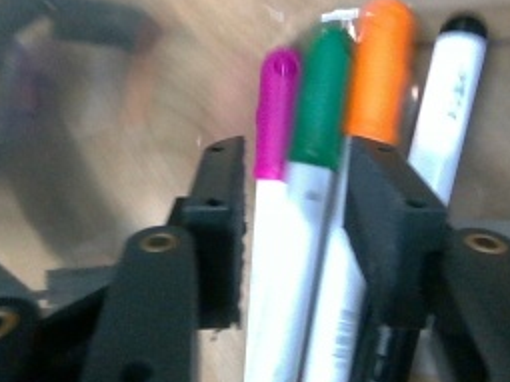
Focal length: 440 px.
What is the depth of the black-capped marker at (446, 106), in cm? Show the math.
Physical span ≈ 1.6 cm
Edges: (420, 100), (470, 112)
Apparent span = √((470 − 420)² + (112 − 100)²) = 51 px
Distance from the camera = focal length × physical span ÷ apparent span = 440 × 1.6 ÷ 51 = 13.8 cm
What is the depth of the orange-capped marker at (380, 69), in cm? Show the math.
Physical span ≈ 1.9 cm
Edges: (352, 66), (410, 73)
Apparent span = √((410 − 352)² + (73 − 66)²) = 58 px
Distance from the camera = focal length × physical span ÷ apparent span = 440 × 1.9 ÷ 58 = 14.4 cm
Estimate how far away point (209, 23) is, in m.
0.185
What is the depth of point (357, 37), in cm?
15.5
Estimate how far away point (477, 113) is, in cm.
14.7
